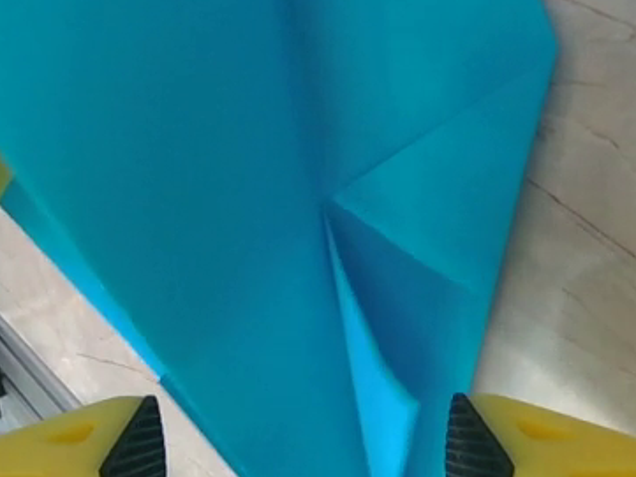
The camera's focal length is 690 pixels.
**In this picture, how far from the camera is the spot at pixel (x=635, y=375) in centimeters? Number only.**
9.4

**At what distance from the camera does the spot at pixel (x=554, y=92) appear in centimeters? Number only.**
8.6

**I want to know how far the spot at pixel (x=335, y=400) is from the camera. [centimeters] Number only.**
12.8

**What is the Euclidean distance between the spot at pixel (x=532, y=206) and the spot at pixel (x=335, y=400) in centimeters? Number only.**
5.4

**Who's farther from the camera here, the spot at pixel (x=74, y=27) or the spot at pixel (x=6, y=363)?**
spot at pixel (x=6, y=363)

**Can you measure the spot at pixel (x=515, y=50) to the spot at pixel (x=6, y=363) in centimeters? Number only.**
33.4

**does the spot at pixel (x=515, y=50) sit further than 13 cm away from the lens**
nope

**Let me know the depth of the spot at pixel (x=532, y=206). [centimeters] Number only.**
9.5

